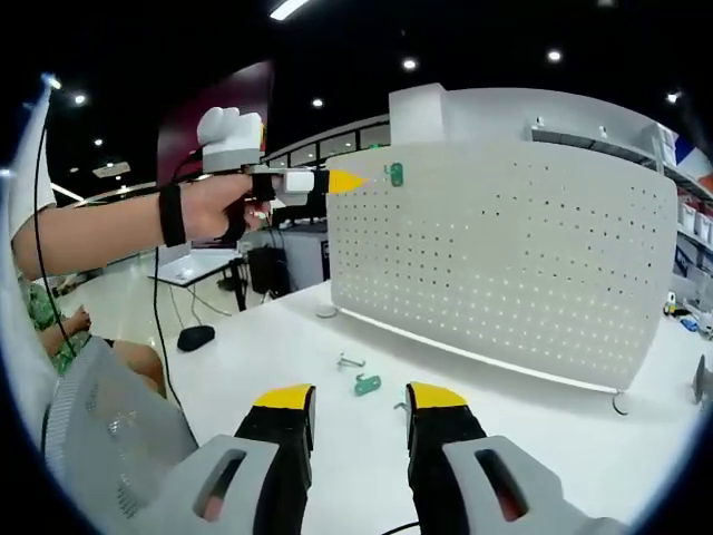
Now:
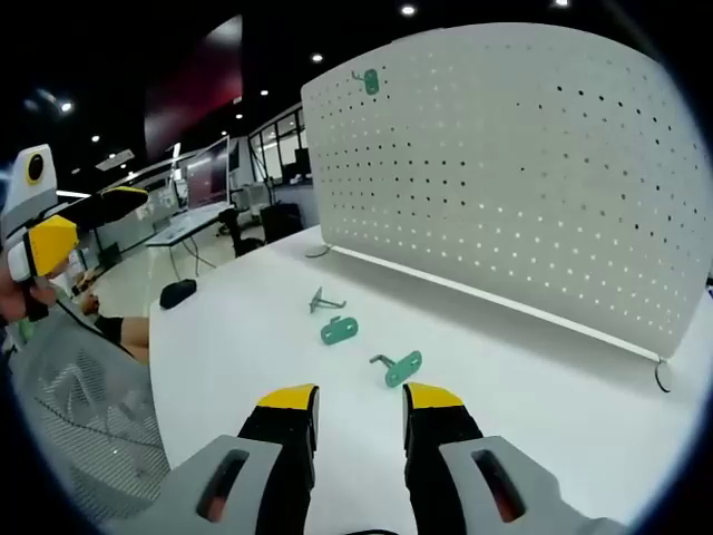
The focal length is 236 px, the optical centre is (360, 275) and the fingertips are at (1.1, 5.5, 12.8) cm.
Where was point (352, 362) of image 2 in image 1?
[376, 410]
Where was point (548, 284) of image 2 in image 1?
[521, 346]
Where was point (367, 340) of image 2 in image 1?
[388, 392]
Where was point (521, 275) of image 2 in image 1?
[501, 341]
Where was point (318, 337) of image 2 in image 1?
[346, 390]
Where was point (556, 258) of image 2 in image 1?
[527, 328]
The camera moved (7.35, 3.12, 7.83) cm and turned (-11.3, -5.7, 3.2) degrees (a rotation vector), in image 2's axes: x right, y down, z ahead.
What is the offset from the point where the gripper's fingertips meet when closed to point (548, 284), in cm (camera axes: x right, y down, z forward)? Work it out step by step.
In image 1: (521, 346)
Lens distortion: too large to triangulate
Estimated depth ≈ 22.2 cm
Right of the camera ≈ 23.1 cm
Down from the camera ≈ 1.1 cm
From the fingertips = (right, down, depth) - fingertips = (23.1, 1.1, 22.2) - (1.1, 5.5, 12.8) = (22.0, -4.4, 9.4) cm
Is that point where the fingertips would close? no
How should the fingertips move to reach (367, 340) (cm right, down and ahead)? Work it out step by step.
In image 1: (388, 392)
Lens distortion: too large to triangulate
Estimated depth ≈ 26.1 cm
Right of the camera ≈ 0.7 cm
Down from the camera ≈ 7.4 cm
From the fingertips = (right, down, depth) - fingertips = (0.7, 7.4, 26.1) - (1.1, 5.5, 12.8) = (-0.4, 1.9, 13.3) cm
Is that point where the fingertips would close? no
